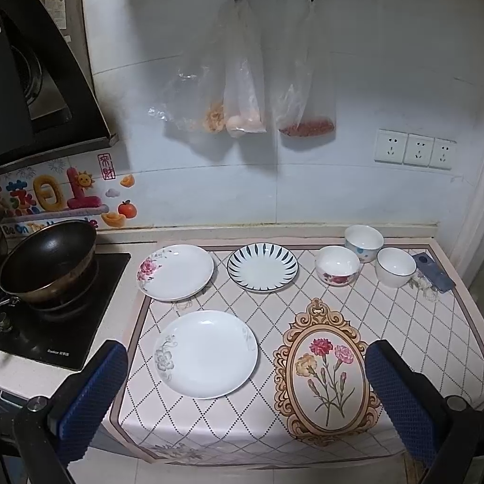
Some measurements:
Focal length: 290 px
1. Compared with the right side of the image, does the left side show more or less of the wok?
More
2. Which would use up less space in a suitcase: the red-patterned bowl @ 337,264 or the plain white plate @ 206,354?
The red-patterned bowl
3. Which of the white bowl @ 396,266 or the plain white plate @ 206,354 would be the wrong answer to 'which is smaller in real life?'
The plain white plate
